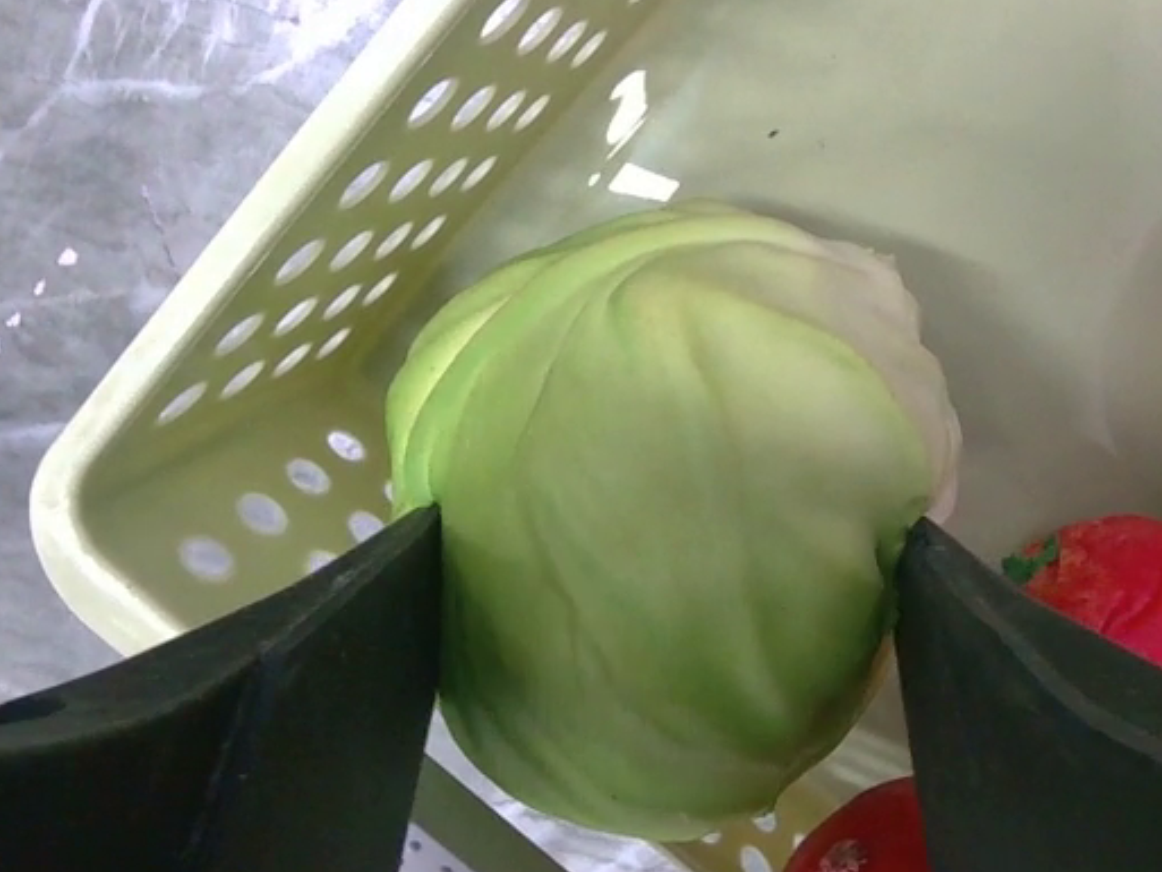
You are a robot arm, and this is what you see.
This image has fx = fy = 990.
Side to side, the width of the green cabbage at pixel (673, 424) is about 7.0 centimetres.
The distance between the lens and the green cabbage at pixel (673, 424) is 12.0 centimetres.
